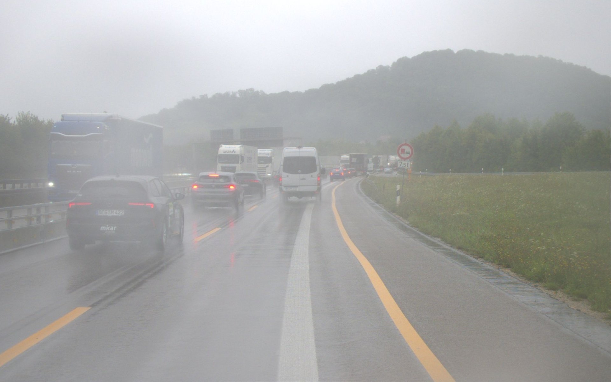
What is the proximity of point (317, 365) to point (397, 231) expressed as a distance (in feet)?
130

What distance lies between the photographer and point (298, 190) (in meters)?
50.3

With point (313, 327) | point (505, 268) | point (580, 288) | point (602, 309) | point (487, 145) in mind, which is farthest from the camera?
point (487, 145)

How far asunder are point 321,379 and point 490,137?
40.5 meters

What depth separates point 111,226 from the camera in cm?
1887

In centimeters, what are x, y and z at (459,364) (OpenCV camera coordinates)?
(123, 138, 857)

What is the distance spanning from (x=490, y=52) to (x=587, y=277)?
110ft

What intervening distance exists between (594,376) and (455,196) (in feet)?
130

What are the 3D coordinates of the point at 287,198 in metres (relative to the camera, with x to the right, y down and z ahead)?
(-0.70, 0.51, 48.50)

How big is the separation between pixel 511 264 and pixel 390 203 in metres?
29.8

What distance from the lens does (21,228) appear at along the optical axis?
813 inches

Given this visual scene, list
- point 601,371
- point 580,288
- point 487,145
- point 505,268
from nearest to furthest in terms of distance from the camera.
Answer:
point 601,371 < point 580,288 < point 505,268 < point 487,145

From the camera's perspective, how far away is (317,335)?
33.1ft

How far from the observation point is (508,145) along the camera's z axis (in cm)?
4698

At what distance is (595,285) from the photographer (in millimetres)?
13929

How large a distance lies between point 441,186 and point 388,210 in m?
2.58

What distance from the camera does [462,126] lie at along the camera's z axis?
156ft

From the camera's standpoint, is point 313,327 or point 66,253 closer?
point 313,327

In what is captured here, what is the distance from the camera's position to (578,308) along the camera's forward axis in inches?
510

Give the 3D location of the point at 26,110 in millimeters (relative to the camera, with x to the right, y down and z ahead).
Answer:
(-12156, -3310, 47786)

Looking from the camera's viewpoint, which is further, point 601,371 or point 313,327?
point 313,327

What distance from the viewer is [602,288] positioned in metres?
13.8

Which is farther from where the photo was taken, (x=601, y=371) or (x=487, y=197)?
(x=487, y=197)
